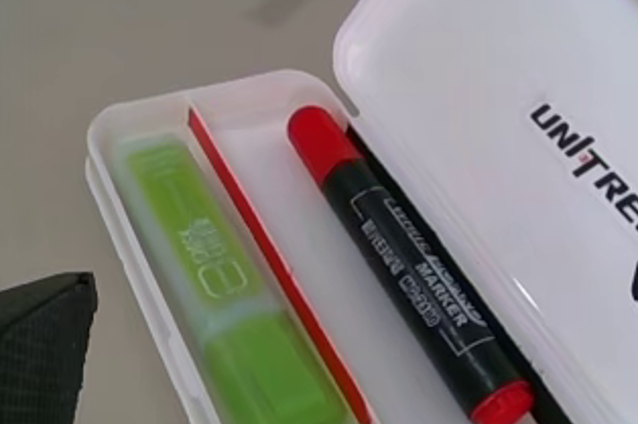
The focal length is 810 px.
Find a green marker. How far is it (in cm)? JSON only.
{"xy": [275, 390], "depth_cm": 21.0}
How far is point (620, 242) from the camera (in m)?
0.219
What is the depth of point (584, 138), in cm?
22.5
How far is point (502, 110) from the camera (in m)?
0.244
